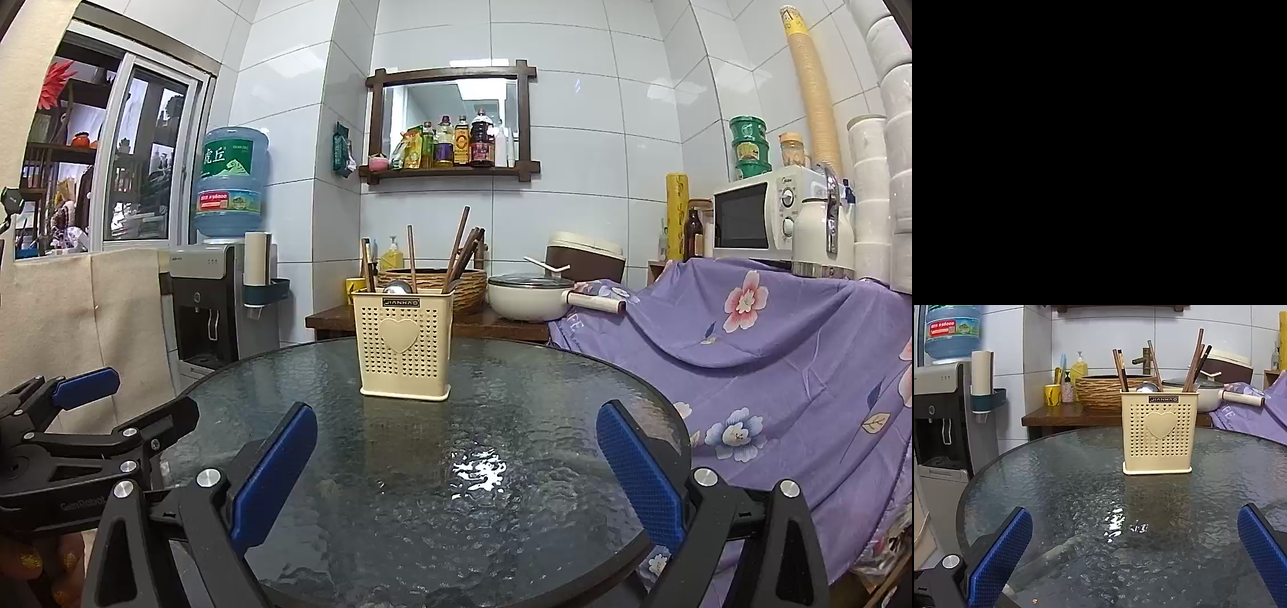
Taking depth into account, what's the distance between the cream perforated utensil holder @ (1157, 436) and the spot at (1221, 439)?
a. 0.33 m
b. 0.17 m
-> a
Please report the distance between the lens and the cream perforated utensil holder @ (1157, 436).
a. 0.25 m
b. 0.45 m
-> b
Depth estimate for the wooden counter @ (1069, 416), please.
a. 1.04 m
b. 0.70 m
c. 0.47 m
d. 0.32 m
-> a
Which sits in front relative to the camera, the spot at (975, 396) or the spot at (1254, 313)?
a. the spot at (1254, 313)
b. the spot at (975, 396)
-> b
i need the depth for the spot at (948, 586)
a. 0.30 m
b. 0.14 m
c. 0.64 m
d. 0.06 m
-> d
